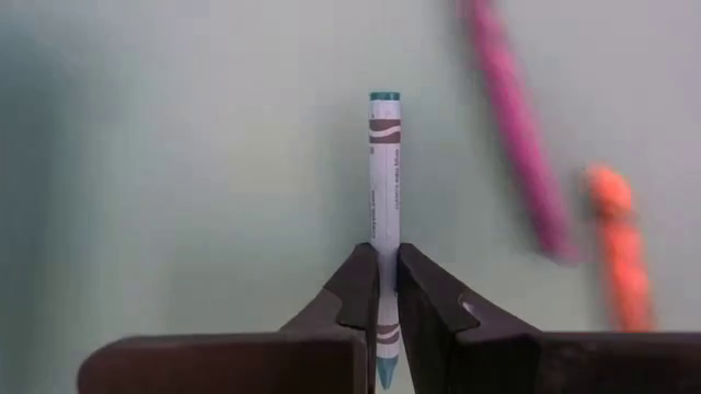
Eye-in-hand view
Question: the purple crayon near 515,126 further than 15 centimeters from cam
(yes/no)
Answer: No

Question: How far back from the lens is the orange crayon near 616,251?
Answer: 10.4 centimeters from the camera.

Question: At what distance from the camera does the point at 406,27 appear?
Answer: It's about 8.9 centimeters away.

Question: Let me know the depth of the blue crayon near 383,176.
Answer: I'd estimate 8.6 centimeters.

